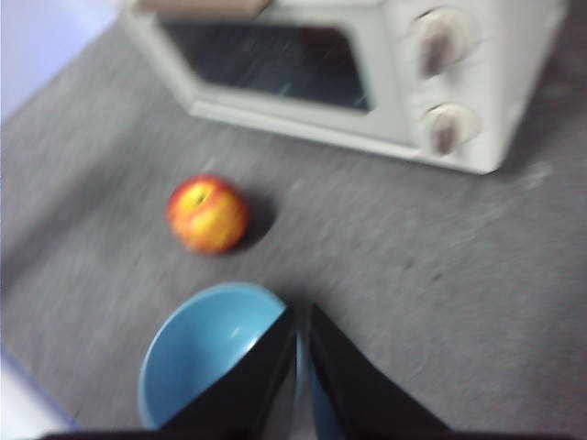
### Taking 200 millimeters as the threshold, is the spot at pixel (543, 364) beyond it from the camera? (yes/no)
yes

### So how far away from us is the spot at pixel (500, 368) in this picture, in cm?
28.0 centimeters

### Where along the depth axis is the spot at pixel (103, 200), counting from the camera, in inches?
20.2 inches

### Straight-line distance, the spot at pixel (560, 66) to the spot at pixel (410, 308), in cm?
29.1 centimeters

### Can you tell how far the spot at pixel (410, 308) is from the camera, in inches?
12.7 inches

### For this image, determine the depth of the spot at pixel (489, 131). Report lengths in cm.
29.8 centimeters

